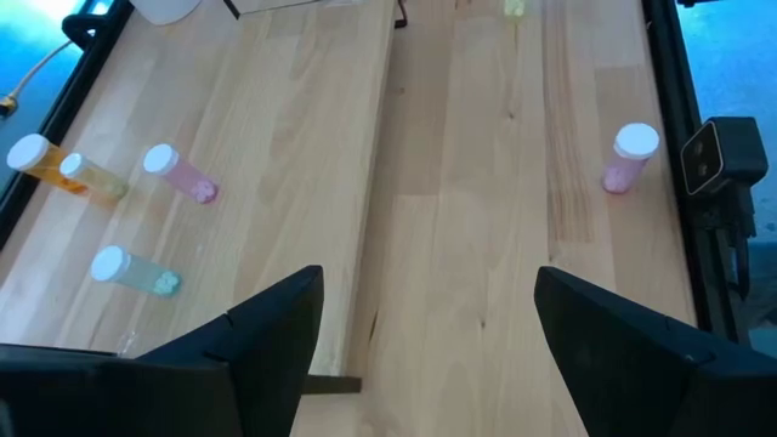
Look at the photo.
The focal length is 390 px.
With zero at the image's left edge, would a horizontal ruler reading at the white cap at [637, 140] exceed one at the pink bottle at [163, 163]? -> yes
Annotating this image, I draw a line starting at the white cap at [637, 140] and ending at the gripper. Does it head right or left? -> left
